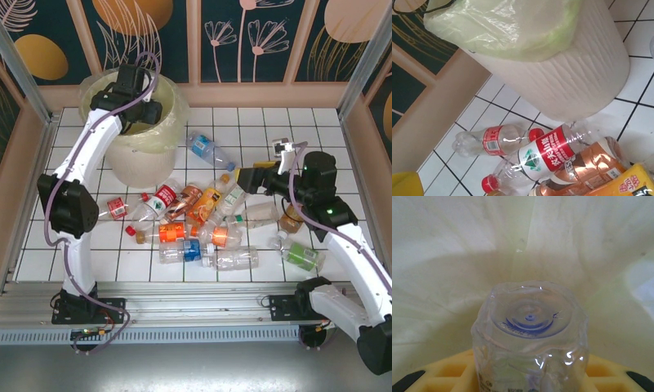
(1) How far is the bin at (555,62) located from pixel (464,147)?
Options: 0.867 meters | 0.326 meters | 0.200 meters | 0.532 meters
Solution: 0.326 meters
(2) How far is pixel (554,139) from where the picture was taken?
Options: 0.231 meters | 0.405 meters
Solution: 0.405 meters
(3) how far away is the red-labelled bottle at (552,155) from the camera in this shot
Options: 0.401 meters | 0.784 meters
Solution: 0.401 meters
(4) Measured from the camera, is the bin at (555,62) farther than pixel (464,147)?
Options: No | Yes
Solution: No
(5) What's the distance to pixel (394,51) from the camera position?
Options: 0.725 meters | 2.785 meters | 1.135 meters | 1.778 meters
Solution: 0.725 meters
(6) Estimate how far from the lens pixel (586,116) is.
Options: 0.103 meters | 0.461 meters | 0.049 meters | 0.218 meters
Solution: 0.461 meters
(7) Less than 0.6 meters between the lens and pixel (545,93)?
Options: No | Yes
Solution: Yes
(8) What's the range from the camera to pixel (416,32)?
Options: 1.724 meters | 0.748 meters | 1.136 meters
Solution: 0.748 meters
